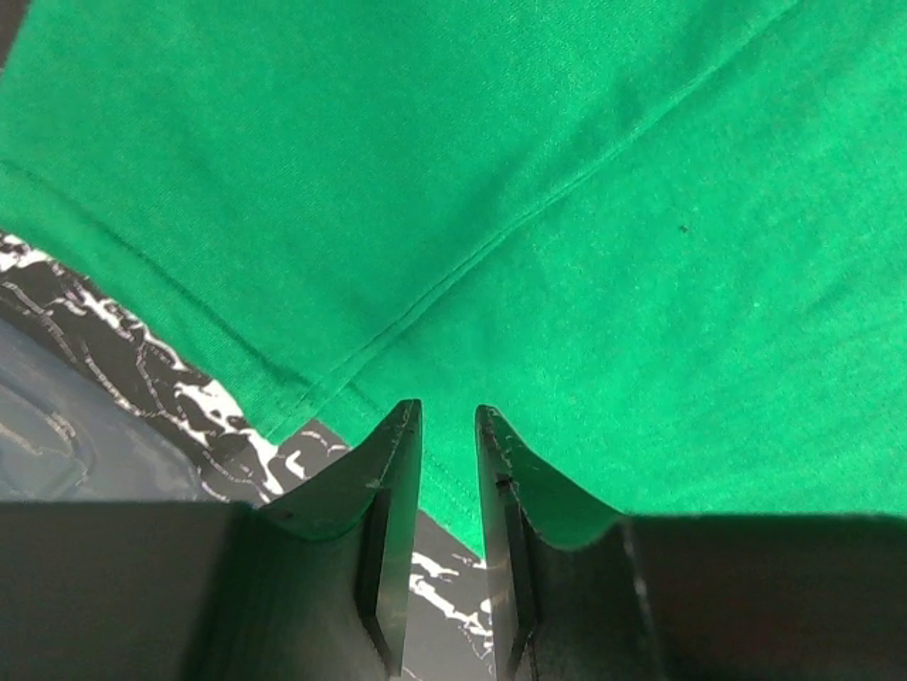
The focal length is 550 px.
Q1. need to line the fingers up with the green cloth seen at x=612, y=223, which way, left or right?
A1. Right.

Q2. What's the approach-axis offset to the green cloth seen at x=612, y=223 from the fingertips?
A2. About 33 millimeters.

